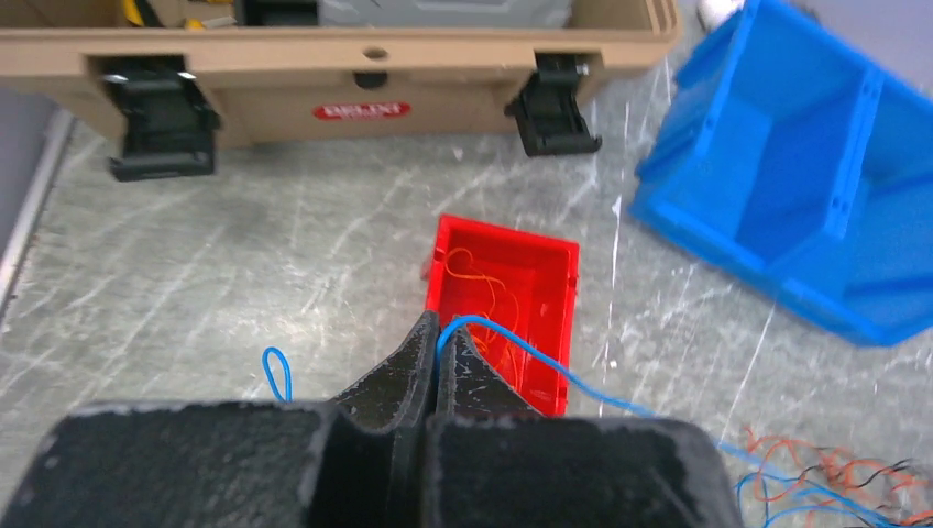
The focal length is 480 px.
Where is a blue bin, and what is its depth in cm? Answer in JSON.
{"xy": [786, 171], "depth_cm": 50.5}
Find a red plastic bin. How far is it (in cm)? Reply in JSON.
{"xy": [509, 263], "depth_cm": 45.1}
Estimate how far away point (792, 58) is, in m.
0.49
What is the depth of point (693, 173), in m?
0.53
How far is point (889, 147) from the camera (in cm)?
53.4
